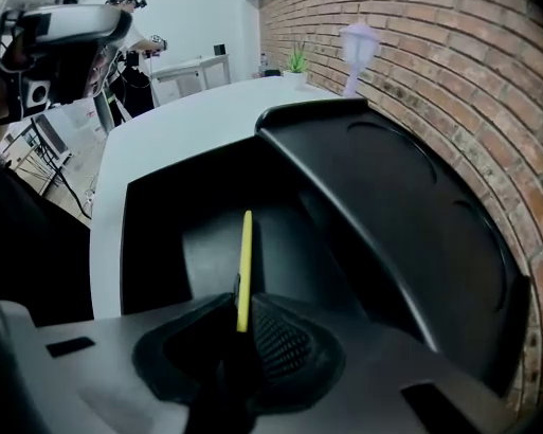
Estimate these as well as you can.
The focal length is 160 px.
Which one is less deep in the scene, pixel [197, 312] or pixel [272, 269]? Tell me briefly. The closer one is pixel [197, 312].
Range to pixel [311, 181]? Tell me briefly. I'd say 3.2 inches.
What distance separates pixel [282, 134] from the camera? Tell me briefly. The depth is 4.0 inches.
Work out how much farther pixel [268, 95] lies from the camera than pixel [379, 136] does. Tell me briefly. Pixel [268, 95] is 8.0 inches farther back.
Is pixel [274, 87] more than 7 inches from where the picture was taken? yes
Find the real distance, not the image one, between pixel [272, 269] and pixel [268, 95]. Tell me briefly. ~14.6 inches
